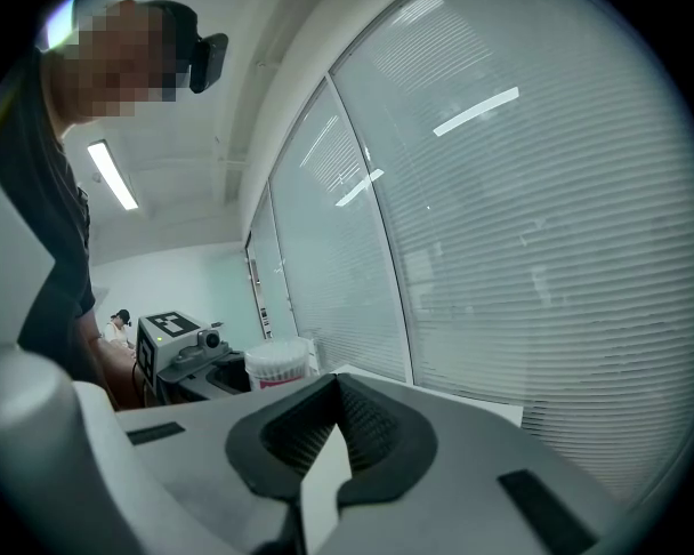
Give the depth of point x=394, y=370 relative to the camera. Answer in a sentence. It's about 610 mm away.
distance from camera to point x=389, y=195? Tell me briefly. 535 mm from the camera.
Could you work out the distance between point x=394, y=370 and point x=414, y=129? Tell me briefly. 833 mm or so.
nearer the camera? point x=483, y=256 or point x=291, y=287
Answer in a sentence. I'd say point x=483, y=256.
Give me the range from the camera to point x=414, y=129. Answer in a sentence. It's 418 mm away.
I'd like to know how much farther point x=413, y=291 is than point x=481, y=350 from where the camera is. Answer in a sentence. I'd say 145 mm.
